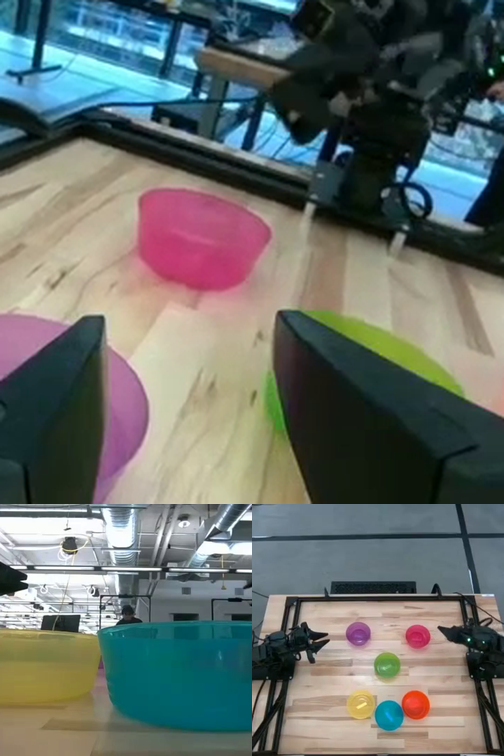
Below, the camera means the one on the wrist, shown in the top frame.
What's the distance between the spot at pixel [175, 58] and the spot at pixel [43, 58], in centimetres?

95.4 cm

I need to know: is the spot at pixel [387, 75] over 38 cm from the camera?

Yes

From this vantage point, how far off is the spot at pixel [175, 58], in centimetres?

378.4 cm

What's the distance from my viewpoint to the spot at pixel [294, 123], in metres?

0.607 m

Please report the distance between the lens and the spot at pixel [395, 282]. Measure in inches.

25.5 in

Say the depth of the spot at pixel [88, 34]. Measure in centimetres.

383.7 cm

